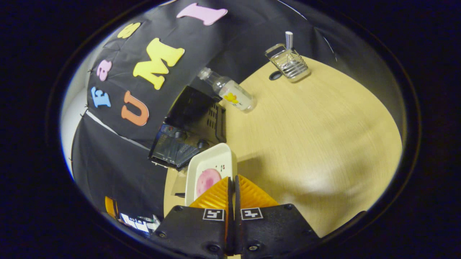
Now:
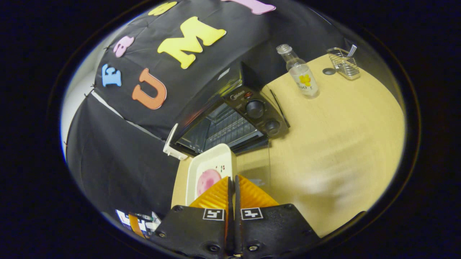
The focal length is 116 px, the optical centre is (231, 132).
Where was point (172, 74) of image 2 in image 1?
[149, 95]
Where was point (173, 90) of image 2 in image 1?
[153, 109]
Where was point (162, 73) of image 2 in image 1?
[141, 94]
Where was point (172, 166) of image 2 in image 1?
[163, 173]
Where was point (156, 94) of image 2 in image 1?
[140, 113]
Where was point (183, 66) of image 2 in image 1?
[156, 87]
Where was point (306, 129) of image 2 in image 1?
[236, 145]
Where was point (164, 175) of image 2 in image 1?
[160, 181]
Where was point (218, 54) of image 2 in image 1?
[182, 72]
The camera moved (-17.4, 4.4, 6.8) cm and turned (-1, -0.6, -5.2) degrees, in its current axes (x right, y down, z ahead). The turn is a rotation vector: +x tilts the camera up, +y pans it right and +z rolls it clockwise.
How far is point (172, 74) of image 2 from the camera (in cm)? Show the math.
Match in image 1: (149, 95)
Lens distortion: too large to triangulate
Depth: about 54.1 cm
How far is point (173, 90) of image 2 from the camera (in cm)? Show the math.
Match in image 1: (153, 109)
Lens distortion: too large to triangulate
Depth: about 61.6 cm
